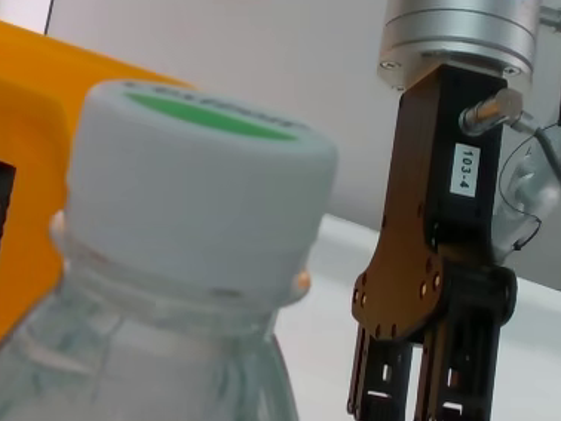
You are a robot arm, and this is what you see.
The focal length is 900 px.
Of the pair pixel (549, 300) and pixel (296, 347), the one farther out is pixel (549, 300).
The scene depth at pixel (336, 36) is 0.813 m.
Pixel (334, 372) lies at roughly 0.482 m from the camera.
Measured from the camera, pixel (2, 217) is 0.310 m away.
In terms of distance to the camera, between pixel (546, 258) and pixel (333, 37) the larger belongs to pixel (546, 258).
The segment joining pixel (334, 372) and pixel (336, 36) has a length of 0.412 m.
